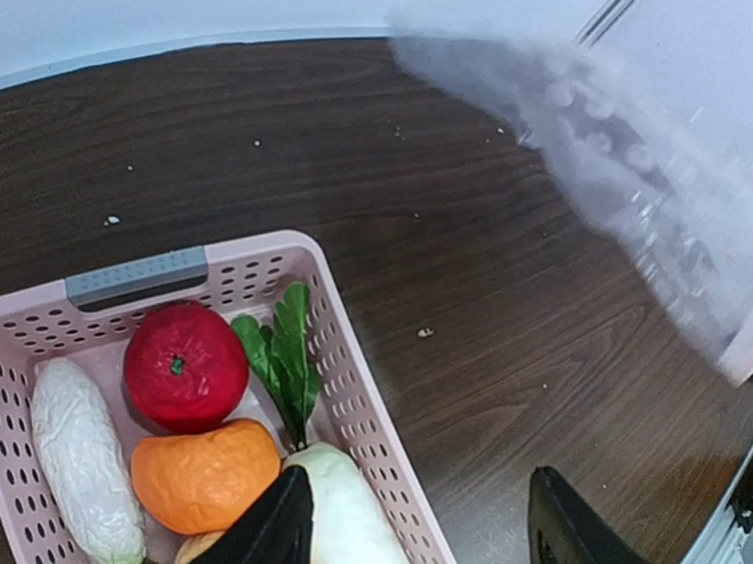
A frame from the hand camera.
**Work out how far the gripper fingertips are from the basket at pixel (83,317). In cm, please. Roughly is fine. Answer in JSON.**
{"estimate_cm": 22}

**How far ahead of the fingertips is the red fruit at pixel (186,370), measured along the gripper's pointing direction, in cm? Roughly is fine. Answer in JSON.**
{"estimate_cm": 10}

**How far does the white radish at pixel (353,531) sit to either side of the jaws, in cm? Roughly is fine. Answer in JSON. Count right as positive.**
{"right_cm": -4}

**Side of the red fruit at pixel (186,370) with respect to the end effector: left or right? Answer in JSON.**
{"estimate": "left"}

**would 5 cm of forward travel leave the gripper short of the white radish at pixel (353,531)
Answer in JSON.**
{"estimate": true}

